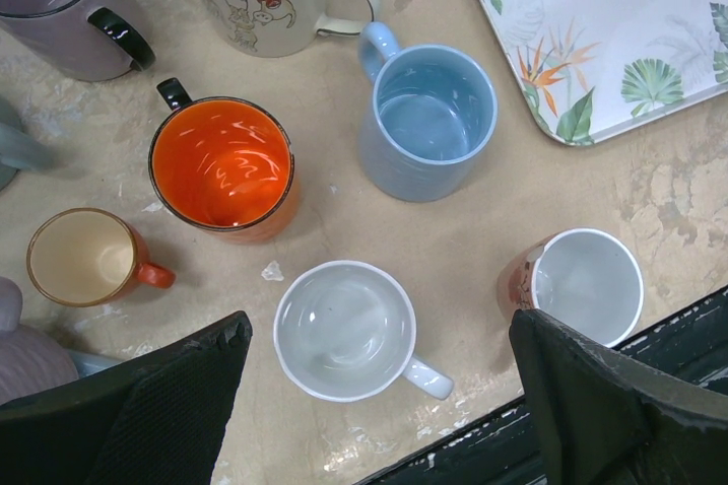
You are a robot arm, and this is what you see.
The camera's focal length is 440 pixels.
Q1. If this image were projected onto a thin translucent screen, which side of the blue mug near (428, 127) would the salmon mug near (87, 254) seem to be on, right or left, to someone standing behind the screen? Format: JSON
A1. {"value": "right"}

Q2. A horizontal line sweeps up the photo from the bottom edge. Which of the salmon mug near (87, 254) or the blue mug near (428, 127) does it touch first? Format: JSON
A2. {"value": "the salmon mug"}

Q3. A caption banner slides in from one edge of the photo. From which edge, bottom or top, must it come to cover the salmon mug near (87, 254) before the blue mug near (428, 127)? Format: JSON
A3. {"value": "bottom"}

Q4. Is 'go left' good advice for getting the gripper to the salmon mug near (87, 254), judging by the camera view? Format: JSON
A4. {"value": "yes"}

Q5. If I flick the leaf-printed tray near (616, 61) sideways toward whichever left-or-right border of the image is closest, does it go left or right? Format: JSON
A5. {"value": "right"}

